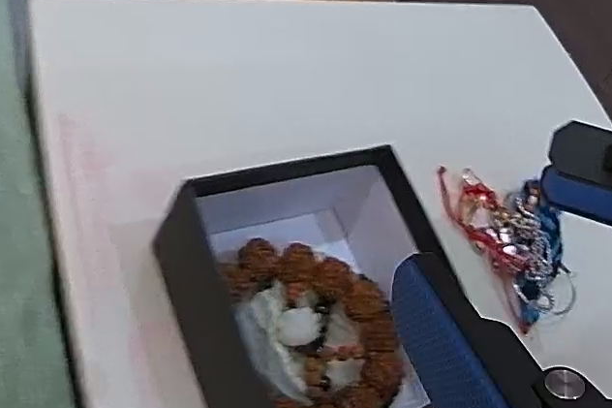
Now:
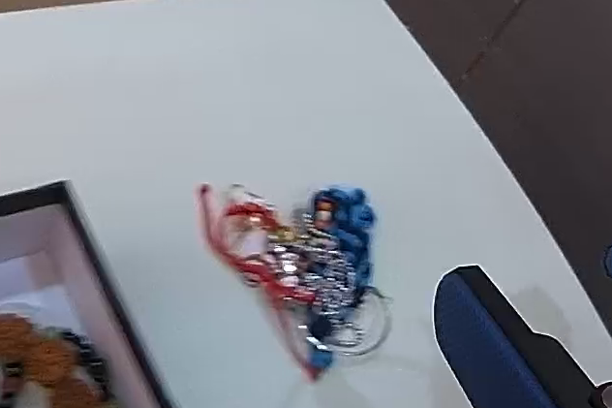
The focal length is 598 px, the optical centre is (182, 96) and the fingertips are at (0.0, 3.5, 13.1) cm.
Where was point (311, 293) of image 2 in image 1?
[524, 261]
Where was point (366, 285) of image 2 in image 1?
[559, 261]
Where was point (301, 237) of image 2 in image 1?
[514, 216]
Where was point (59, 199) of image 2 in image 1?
[376, 161]
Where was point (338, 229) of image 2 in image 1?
[540, 213]
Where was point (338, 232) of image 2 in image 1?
[540, 215]
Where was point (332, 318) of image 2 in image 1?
[539, 283]
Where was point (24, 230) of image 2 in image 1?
[332, 187]
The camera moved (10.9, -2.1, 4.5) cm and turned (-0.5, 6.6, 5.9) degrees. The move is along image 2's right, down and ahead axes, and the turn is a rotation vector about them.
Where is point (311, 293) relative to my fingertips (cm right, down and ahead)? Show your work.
In image 1: (524, 261)
Lens distortion: too large to triangulate
Depth ≈ 27.1 cm
Right of the camera ≈ 6.2 cm
Down from the camera ≈ 9.4 cm
Offset = (right, down, depth) - fingertips = (6.2, 9.4, 27.1) - (0.0, 3.5, 13.1) = (6.2, 5.9, 14.0) cm
Between the fingers? no
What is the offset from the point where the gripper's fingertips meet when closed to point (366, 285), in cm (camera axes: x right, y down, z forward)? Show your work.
In image 1: (559, 261)
Lens distortion: too large to triangulate
Depth ≈ 28.1 cm
Right of the camera ≈ 9.3 cm
Down from the camera ≈ 9.5 cm
Offset = (right, down, depth) - fingertips = (9.3, 9.5, 28.1) - (0.0, 3.5, 13.1) = (9.3, 6.0, 15.0) cm
Between the fingers? no
